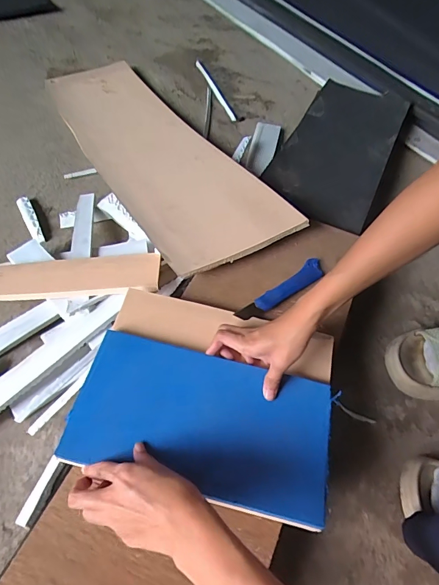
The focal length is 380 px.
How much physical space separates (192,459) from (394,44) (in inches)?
38.90

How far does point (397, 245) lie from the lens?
365mm

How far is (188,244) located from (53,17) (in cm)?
109.4

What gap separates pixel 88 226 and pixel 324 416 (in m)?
0.483

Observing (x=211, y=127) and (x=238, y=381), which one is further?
(x=211, y=127)

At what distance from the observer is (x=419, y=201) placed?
348 millimetres

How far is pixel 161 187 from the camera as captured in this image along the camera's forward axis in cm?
65.0

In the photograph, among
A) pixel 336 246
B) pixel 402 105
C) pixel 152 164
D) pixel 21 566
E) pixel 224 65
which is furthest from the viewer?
pixel 224 65

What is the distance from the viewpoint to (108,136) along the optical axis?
78.6 cm

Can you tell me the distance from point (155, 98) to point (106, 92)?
0.431ft

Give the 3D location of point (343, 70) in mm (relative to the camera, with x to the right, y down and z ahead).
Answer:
(320, -572, 982)

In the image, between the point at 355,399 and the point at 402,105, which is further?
the point at 402,105

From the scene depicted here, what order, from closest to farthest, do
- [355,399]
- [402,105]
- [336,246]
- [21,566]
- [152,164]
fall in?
[21,566] → [355,399] → [336,246] → [152,164] → [402,105]

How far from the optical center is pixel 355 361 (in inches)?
22.64

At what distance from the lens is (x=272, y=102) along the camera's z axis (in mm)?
1010

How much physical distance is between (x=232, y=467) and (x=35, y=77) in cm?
109.9

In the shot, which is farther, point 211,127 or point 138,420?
point 211,127

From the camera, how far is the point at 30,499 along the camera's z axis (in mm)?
442

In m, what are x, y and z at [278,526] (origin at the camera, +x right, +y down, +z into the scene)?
(0.061, 0.244, 0.396)

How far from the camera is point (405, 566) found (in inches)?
17.38

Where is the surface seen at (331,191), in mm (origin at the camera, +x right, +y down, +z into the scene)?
(213, -194, 726)

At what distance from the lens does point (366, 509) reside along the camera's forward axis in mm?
471

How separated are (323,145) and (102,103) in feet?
1.674
